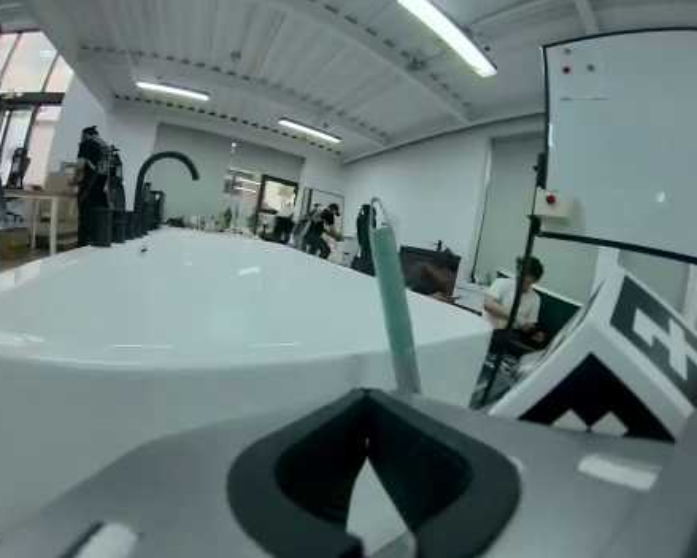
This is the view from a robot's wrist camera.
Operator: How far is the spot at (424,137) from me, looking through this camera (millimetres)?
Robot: It's roughly 3540 millimetres from the lens.
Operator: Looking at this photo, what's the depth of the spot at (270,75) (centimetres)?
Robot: It's 282.1 centimetres away.
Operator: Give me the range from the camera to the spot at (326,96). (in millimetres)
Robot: The depth is 3244 millimetres.
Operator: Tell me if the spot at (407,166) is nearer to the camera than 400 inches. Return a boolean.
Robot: true
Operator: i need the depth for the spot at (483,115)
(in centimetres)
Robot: Roughly 261.4 centimetres.
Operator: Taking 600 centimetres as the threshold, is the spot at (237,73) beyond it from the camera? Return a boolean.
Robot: false
